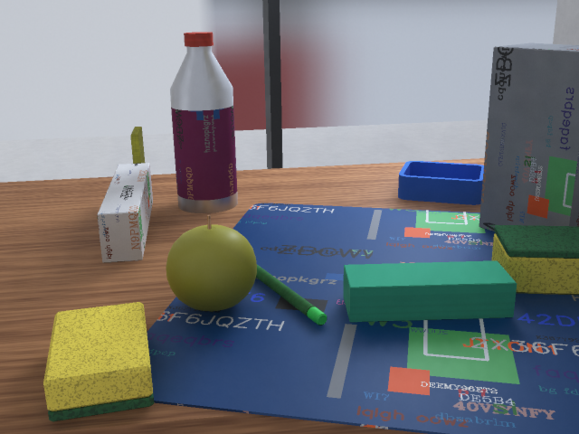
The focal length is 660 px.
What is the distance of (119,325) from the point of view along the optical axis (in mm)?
415

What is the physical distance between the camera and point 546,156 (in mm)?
579

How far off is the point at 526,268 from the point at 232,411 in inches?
10.14

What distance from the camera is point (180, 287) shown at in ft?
1.520

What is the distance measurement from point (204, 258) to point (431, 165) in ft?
1.383

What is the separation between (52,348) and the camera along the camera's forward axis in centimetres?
38.8

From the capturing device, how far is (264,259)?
58.1 cm

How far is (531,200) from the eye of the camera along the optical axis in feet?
1.968

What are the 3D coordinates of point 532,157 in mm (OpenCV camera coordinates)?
(217, -53, 590)

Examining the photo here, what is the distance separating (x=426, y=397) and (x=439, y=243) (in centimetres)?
25.1

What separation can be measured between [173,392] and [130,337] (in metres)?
0.043

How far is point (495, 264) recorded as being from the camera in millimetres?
494

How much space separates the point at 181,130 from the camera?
2.261 ft

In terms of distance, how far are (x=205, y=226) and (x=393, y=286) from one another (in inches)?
5.58

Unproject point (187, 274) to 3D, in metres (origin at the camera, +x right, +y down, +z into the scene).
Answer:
(-0.071, 0.040, 0.457)

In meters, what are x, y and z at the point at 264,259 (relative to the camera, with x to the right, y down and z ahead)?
(-0.022, 0.037, 0.583)

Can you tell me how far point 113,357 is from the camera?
37.7 centimetres

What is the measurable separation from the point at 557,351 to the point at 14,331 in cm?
37.0
